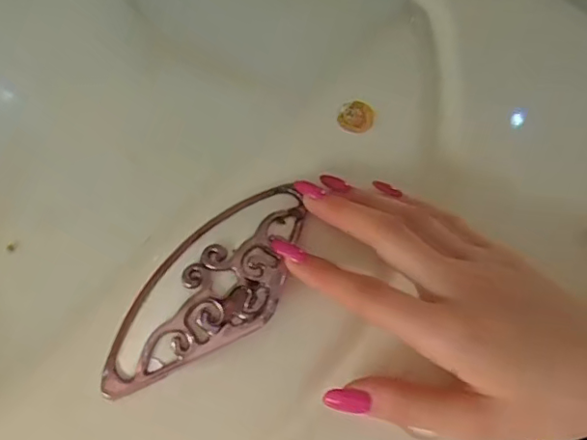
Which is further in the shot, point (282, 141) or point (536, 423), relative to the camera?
point (282, 141)

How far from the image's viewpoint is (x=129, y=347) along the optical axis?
244 millimetres

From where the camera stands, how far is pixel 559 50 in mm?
399

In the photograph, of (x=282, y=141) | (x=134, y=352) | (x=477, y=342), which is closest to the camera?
(x=477, y=342)

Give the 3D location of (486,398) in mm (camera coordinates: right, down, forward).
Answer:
(76, 70, 225)

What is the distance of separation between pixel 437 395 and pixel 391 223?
0.075m

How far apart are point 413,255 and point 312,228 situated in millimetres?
53

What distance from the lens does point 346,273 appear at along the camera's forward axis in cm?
25.0

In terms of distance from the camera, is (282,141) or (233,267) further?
(282,141)

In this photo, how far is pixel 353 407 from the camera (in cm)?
23.5

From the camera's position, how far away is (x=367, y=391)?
236 millimetres

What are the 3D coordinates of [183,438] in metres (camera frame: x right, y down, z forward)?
(-0.048, 0.095, 0.246)

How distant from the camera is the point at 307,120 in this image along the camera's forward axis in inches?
19.06

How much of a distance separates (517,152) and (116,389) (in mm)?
378

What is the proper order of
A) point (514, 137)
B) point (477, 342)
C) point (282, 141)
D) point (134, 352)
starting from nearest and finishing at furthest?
point (477, 342) → point (134, 352) → point (514, 137) → point (282, 141)

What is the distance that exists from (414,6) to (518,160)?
0.192 m

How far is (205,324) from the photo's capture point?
0.244m

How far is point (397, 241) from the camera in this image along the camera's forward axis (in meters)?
0.250

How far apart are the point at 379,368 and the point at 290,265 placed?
0.194 ft

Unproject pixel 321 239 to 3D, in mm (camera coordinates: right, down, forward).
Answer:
(14, 10, 273)

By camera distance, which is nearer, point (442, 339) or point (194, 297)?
point (442, 339)

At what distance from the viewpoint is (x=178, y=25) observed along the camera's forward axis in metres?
0.475
